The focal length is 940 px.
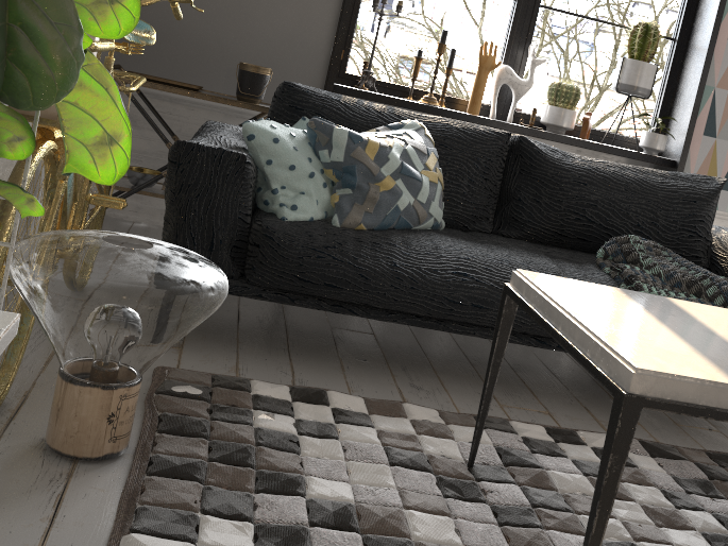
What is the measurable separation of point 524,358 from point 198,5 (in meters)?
2.11

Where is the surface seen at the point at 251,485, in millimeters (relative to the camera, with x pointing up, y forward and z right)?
(-426, 1979, -225)

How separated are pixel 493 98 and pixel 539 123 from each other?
1.06ft

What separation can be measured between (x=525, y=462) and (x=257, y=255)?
0.94 meters

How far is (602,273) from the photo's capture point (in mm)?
3064

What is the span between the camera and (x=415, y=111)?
4.63m

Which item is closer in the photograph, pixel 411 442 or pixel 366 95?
pixel 411 442

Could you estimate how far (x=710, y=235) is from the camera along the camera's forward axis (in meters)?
3.53

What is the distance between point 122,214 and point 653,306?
2.79m

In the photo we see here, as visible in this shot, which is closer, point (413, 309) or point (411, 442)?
point (411, 442)

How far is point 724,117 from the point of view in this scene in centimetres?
455

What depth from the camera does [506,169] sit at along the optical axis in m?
3.45

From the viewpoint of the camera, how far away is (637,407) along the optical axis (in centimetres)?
154

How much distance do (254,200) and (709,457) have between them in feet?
5.10

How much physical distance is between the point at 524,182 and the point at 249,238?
3.67 feet

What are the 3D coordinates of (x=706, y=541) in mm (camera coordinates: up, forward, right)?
(-609, 2184, 781)

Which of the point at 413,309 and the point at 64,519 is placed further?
the point at 413,309

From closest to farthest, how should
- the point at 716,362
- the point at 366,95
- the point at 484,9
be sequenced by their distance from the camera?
1. the point at 716,362
2. the point at 366,95
3. the point at 484,9

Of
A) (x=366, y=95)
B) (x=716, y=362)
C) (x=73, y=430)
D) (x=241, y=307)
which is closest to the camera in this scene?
(x=716, y=362)

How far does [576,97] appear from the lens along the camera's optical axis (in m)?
4.50

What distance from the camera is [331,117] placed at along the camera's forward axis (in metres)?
3.21

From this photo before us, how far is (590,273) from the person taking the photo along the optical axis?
10.0ft

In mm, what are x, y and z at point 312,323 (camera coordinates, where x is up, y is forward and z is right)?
(-170, 3286, -173)
